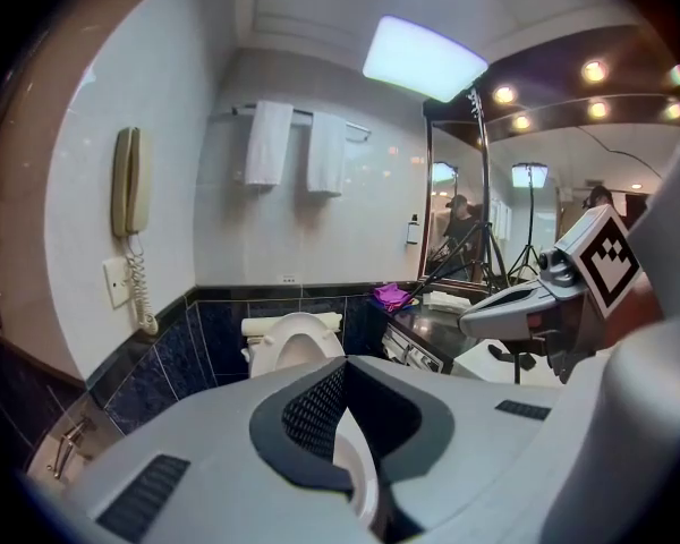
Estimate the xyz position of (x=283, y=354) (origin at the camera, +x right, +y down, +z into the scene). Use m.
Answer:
(-0.205, 0.299, 0.579)

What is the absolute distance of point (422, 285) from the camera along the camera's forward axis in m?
0.640

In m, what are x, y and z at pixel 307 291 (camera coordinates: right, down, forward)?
(-0.149, 0.091, 0.780)

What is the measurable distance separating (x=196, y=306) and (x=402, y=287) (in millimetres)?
1053

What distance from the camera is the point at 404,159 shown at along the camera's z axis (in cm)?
81.7

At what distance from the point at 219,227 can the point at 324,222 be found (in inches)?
17.31

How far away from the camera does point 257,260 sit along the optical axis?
2.226 ft

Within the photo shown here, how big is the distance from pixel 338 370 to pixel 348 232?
74.3 cm

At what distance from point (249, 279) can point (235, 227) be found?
0.222 m

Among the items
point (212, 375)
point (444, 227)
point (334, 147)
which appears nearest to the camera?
point (334, 147)

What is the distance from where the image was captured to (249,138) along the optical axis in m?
0.503

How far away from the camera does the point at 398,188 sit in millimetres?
839

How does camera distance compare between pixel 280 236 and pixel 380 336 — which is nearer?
pixel 280 236

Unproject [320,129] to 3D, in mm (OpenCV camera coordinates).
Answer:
(-85, -576, 575)

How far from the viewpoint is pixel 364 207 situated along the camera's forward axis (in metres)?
0.796

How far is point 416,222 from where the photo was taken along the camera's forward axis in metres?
0.849

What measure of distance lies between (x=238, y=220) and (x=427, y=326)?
0.874m

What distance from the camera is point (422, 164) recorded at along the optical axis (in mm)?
863

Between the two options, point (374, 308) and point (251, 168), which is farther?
point (374, 308)

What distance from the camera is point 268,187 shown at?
2.064 feet

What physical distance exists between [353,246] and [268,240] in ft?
1.267

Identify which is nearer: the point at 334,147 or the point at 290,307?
the point at 334,147

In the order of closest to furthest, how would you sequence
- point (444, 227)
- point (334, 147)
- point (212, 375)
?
point (334, 147) < point (212, 375) < point (444, 227)
